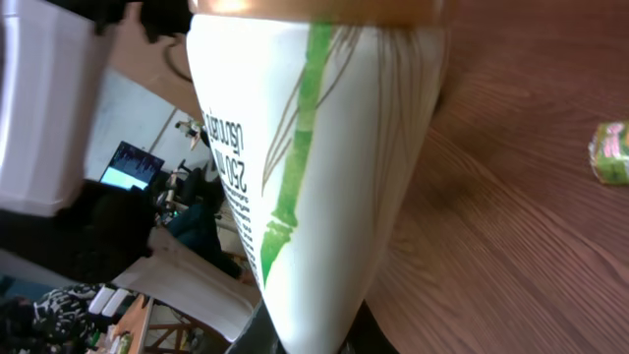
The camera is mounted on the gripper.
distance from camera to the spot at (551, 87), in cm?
Estimated at 44.2 cm.
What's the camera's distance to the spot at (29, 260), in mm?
301 mm, roughly.
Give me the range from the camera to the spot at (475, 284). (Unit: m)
0.396 m, roughly.
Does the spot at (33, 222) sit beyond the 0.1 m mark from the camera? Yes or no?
yes
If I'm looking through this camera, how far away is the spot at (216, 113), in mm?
Approximately 62 mm.
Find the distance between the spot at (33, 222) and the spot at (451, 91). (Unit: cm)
Around 63.1 cm, point to point.
